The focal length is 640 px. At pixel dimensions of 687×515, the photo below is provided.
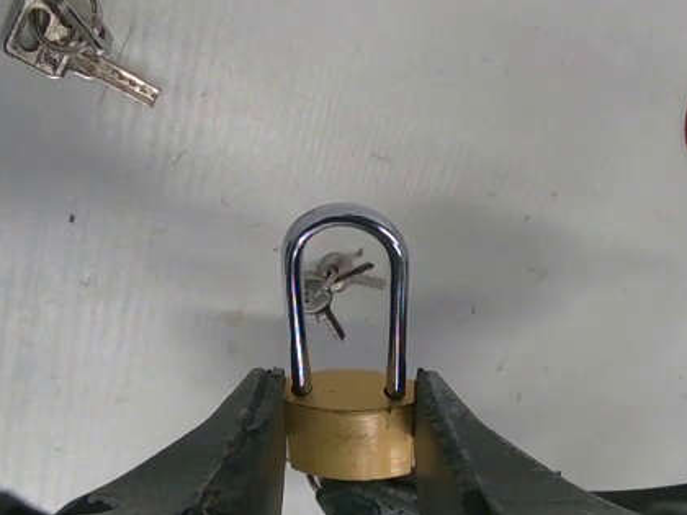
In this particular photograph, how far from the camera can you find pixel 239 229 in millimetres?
217

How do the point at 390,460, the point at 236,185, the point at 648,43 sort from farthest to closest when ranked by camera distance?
the point at 648,43, the point at 236,185, the point at 390,460

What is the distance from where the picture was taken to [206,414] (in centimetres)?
23.6

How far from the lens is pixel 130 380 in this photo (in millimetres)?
216

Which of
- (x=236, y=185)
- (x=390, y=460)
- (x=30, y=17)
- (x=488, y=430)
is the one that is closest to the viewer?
(x=488, y=430)

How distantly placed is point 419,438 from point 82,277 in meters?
0.14

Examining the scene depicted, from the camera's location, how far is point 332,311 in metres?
0.25

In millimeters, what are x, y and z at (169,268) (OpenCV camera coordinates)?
(-57, 4, 210)

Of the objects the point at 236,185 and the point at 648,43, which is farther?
the point at 648,43

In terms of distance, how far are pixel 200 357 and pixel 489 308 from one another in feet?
0.45

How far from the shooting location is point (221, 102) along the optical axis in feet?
0.66

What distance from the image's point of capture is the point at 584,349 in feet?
1.13

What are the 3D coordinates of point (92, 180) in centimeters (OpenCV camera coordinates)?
(-7.3, -2.2, 18.8)

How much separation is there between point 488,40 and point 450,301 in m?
0.11

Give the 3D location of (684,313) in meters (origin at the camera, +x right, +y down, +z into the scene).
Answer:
(0.208, 0.034, 0.384)

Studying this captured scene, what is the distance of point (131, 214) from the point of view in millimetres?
197

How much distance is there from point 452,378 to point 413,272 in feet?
0.22

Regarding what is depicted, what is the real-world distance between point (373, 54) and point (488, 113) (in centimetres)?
5.8

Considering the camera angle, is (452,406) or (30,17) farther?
(30,17)

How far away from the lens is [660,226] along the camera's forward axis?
33.8 centimetres

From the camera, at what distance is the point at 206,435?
0.10m

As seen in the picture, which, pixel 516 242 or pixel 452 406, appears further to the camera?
pixel 516 242

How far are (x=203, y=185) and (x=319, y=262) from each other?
54 mm
